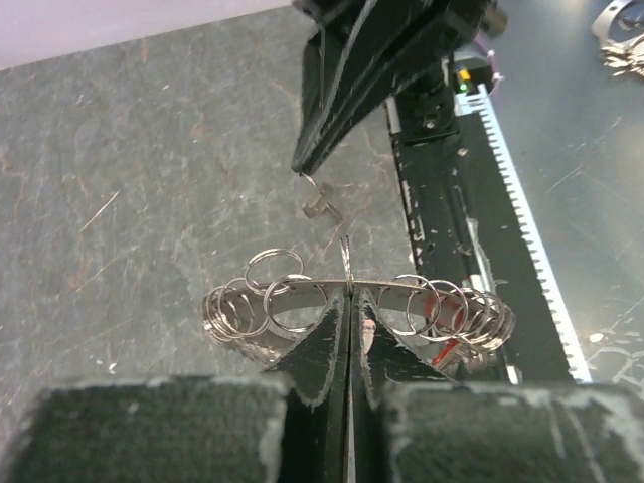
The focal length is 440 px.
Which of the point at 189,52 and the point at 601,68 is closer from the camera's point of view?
the point at 601,68

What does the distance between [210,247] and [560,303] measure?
38.1cm

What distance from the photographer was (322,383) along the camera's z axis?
0.246 feet

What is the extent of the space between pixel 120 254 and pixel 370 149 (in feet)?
1.09

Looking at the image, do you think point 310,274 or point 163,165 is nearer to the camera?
point 310,274

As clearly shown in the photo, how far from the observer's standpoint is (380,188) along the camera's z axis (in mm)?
508

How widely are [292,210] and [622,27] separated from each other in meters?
0.50

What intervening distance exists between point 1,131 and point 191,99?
1.057 ft

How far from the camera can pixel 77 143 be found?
0.67m

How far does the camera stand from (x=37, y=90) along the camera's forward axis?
76.9 centimetres

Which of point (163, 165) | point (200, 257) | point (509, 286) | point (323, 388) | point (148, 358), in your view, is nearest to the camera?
point (323, 388)

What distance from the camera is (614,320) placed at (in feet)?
1.23

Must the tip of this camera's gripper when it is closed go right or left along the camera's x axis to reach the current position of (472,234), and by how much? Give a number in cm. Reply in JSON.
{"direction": "right", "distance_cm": 14.9}

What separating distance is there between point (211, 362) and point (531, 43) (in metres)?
0.57

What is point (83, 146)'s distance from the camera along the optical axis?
0.67 m

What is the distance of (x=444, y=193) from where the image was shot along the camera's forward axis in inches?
19.03

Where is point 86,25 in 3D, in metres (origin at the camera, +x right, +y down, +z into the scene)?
(-0.420, -0.386, 0.808)

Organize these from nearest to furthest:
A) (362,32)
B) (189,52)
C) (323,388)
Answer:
(323,388), (362,32), (189,52)

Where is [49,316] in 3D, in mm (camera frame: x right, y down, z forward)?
(-312, 86, 523)

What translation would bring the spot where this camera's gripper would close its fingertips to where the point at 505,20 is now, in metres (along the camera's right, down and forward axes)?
(0.084, -0.133, 0.067)

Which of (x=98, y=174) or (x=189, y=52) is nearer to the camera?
(x=98, y=174)

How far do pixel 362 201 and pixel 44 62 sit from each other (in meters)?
0.67

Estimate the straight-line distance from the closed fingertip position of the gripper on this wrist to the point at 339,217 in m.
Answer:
0.35

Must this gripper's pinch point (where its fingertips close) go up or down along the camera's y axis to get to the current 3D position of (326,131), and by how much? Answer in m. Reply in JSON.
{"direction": "up", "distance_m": 0.080}

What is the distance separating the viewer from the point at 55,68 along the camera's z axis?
0.79 meters

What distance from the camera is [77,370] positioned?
0.48 m

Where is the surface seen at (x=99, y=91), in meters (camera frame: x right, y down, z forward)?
(-0.358, -0.243, 0.729)
